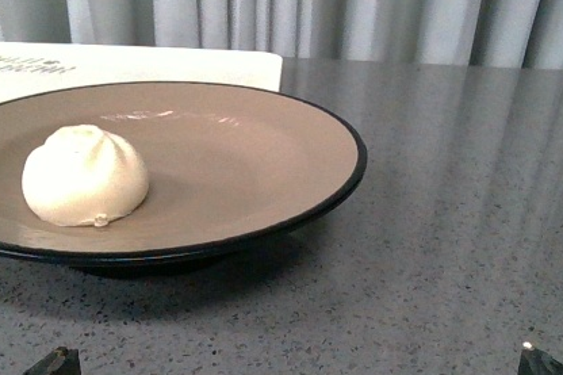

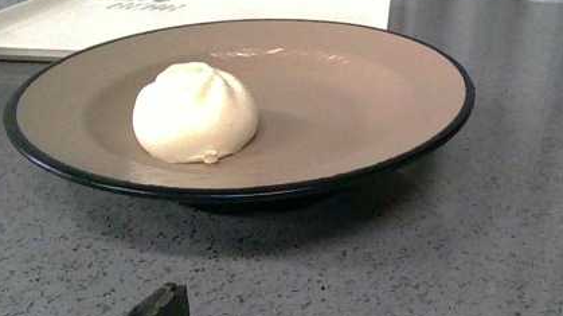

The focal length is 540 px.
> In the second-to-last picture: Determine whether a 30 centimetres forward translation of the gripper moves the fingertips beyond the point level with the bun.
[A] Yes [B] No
[A] Yes
